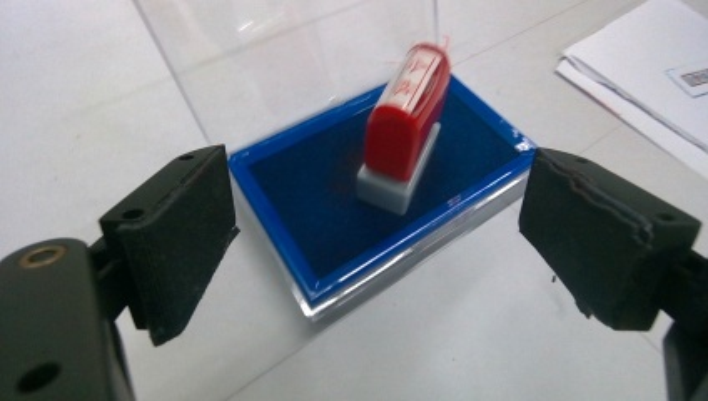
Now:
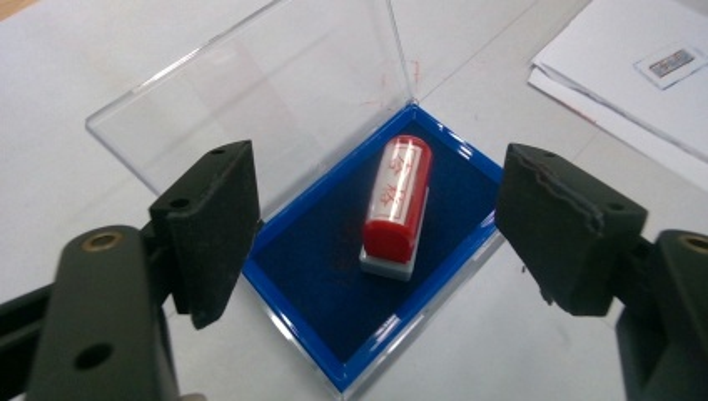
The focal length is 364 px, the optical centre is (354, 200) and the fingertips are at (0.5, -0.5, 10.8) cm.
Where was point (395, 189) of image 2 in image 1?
[408, 83]
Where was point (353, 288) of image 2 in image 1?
[344, 212]
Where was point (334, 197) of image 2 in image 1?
[342, 130]
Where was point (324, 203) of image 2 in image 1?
[331, 132]
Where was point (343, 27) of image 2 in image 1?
out of view
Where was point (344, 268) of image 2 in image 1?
[339, 193]
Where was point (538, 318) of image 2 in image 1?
[534, 283]
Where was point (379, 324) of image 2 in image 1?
[363, 250]
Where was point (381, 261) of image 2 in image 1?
[379, 178]
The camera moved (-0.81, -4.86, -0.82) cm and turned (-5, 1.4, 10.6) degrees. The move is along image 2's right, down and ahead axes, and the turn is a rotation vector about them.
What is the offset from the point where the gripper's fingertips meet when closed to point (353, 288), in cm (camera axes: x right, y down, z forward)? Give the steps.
Match in image 1: (344, 212)
Lens distortion: small
With the camera's turn undone = (344, 212) rotated by (5, -1.4, -10.6) degrees = (335, 183)
Shift in y = 183 - 288 = -105 px
Pixels from centre = 183 - 200 = -17 px
Depth = (focal length * move down - pixels from centre * move ahead) / shift = (364 * (-4.86) - (-17) * (-0.82)) / (-105) = (-1769.04 - 13.94) / (-105) = -1782.98 / (-105) = 17.0 cm
Right of the camera = (x - centre x) * depth / focal length = (353 - 354) * 17.0 / 364 = 0.0 cm
Down from the camera = (y - centre y) * depth / focal length = (288 - 200) * 17.0 / 364 = 4.1 cm
Offset = (right, down, depth) - fingertips = (0.0, 4.1, 17.0) - (0.5, -0.5, 10.8) = (-0.5, 4.6, 6.2) cm
Between the fingers? no
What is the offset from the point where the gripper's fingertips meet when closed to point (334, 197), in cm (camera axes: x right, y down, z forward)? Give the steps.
Match in image 1: (342, 130)
Lens distortion: small
With the camera's turn undone = (342, 130) rotated by (5, -1.4, -10.6) degrees = (317, 101)
Shift in y = 101 - 197 = -96 px
Pixels from centre = 101 - 200 = -99 px
Depth = (focal length * move down - pixels from centre * move ahead) / shift = (364 * (-4.86) - (-99) * (-0.82)) / (-96) = (-1769.04 - 81.18) / (-96) = -1850.22 / (-96) = 19.3 cm
Right of the camera = (x - centre x) * depth / focal length = (334 - 354) * 19.3 / 364 = -1.1 cm
Down from the camera = (y - centre y) * depth / focal length = (197 - 200) * 19.3 / 364 = -0.2 cm
Offset = (right, down, depth) - fingertips = (-1.1, -0.2, 19.3) - (0.5, -0.5, 10.8) = (-1.6, 0.3, 8.5) cm
Between the fingers? no
